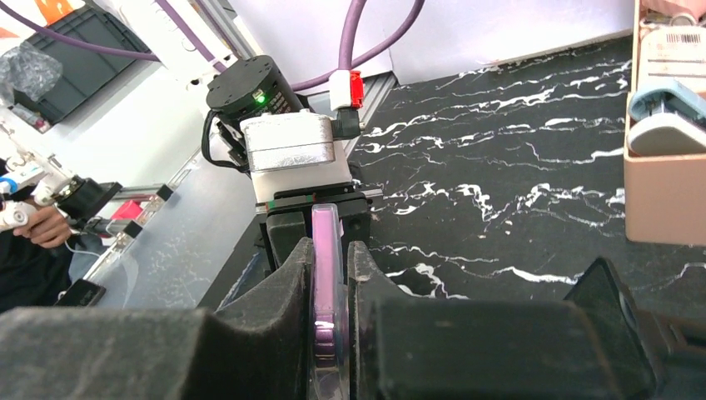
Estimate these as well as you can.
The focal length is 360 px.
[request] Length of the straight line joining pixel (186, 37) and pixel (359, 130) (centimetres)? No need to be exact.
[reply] 21 cm
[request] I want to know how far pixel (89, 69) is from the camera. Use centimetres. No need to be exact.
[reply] 188 cm
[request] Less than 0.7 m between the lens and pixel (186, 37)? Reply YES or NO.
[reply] YES
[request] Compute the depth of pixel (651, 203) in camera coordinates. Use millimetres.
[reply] 246 mm
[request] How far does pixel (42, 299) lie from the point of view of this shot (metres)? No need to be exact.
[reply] 0.84 m
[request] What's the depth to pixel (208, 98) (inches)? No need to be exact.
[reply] 10 in
